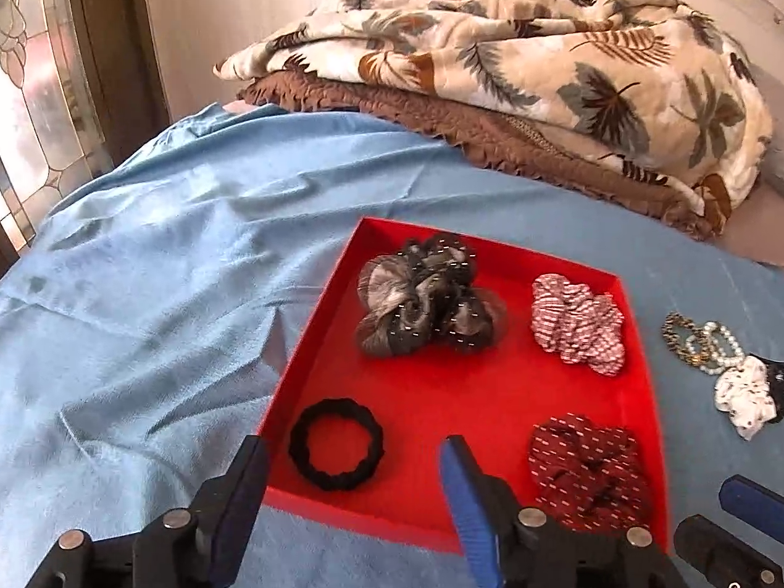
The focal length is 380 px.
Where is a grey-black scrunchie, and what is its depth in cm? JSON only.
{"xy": [424, 302], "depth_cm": 22.4}
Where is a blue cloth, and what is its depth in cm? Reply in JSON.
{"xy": [112, 314], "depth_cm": 28.6}
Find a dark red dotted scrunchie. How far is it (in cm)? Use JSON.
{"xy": [588, 481], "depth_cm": 16.4}
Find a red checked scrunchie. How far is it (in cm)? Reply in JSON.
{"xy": [578, 323], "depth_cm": 24.0}
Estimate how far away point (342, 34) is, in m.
0.466
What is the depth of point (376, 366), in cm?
24.9
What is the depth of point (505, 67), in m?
0.370
